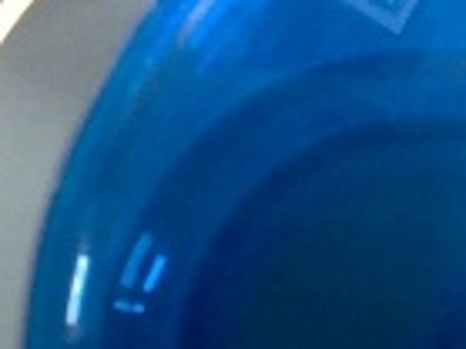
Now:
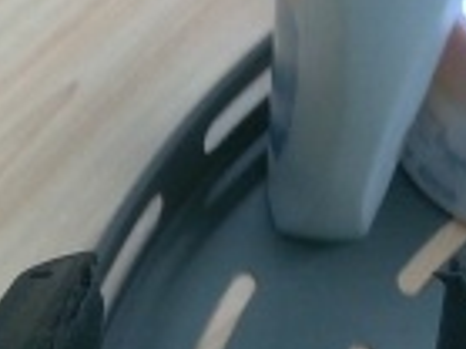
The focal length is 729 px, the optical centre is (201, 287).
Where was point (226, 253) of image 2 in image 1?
out of view
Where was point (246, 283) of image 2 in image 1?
out of view
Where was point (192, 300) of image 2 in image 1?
out of view
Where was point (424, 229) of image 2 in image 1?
out of view
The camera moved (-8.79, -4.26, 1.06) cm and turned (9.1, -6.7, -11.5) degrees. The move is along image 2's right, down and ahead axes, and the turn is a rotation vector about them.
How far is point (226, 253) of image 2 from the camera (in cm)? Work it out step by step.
Match in image 1: out of view, so can't triangulate
Estimated depth ≈ 22.0 cm
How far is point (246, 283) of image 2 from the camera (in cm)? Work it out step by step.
Match in image 1: out of view, so can't triangulate
Estimated depth ≈ 21.7 cm
